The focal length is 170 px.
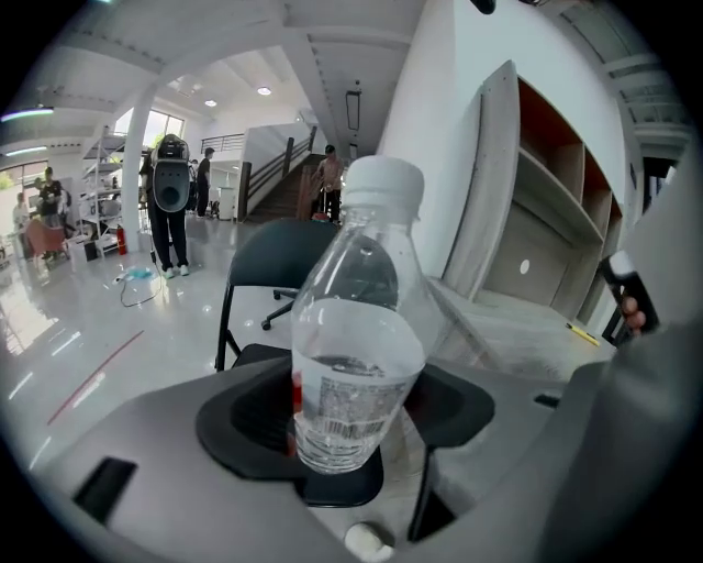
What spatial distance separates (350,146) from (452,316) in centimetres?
504.0

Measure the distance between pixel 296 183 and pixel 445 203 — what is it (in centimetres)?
481.8

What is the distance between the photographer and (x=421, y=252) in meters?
0.418

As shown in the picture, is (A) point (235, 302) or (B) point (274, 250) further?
(A) point (235, 302)

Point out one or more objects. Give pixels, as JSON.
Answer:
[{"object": "clear plastic water bottle", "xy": [357, 364]}]

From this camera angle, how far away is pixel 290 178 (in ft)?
13.717

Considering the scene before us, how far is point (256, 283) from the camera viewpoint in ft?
1.241

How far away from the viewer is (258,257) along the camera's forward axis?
14.73 inches

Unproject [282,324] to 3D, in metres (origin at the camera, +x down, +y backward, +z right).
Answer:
(0.316, -1.118, -0.482)

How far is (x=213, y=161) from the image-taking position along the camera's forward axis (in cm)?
259.0

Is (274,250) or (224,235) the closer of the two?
(274,250)

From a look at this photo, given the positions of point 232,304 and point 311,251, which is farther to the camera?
point 232,304

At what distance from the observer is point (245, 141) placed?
2430 millimetres

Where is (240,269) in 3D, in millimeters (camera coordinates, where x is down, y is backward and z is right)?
(-27, -364, -271)

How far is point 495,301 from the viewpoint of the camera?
0.343 meters

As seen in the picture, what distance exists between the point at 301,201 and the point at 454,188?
10.597 feet

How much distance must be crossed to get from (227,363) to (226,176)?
157.26 inches

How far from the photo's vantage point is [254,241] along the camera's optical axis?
0.374 meters
